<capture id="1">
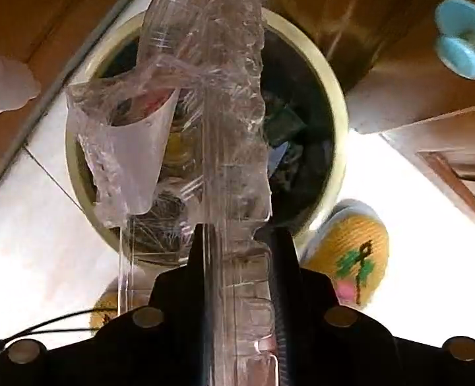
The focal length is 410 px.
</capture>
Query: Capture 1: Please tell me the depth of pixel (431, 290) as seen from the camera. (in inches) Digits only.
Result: 21.7
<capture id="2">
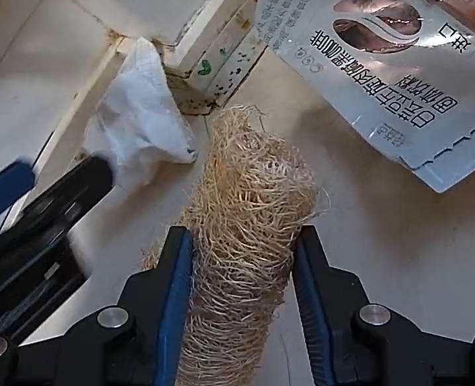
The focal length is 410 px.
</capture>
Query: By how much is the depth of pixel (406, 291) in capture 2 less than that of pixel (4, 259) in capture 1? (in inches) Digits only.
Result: 18.0
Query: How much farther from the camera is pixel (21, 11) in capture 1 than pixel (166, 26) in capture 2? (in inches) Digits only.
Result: 5.8
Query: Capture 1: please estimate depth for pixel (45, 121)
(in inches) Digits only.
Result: 22.1
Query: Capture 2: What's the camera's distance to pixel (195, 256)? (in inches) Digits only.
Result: 4.6
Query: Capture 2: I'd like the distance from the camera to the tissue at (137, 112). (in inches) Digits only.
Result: 8.8
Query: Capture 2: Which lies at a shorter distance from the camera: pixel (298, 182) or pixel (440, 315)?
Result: pixel (298, 182)
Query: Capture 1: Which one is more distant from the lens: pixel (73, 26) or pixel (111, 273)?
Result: pixel (111, 273)
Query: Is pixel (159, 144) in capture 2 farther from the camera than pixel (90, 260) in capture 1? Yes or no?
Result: No
